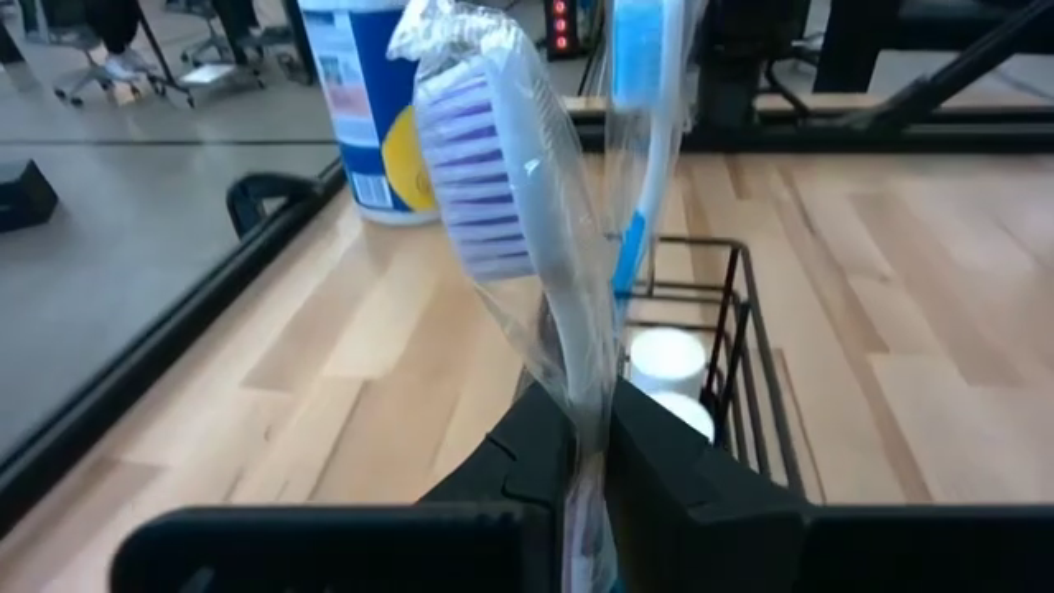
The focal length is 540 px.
Q: Taking max over x of the image's centre point and the white-capped blue bottle at pixel (364, 79), which would be picked, the object or the centre?
A: the centre
Q: Would the white cap at pixel (667, 353) need a longer hook than the white-capped blue bottle at pixel (364, 79) to pull it in to the camera?
A: no
Q: A gripper sweeps horizontally across the image from the left edge to the right edge. Which does it pass first, the white-capped blue bottle at pixel (364, 79) or the white cap at pixel (667, 353)?
A: the white-capped blue bottle
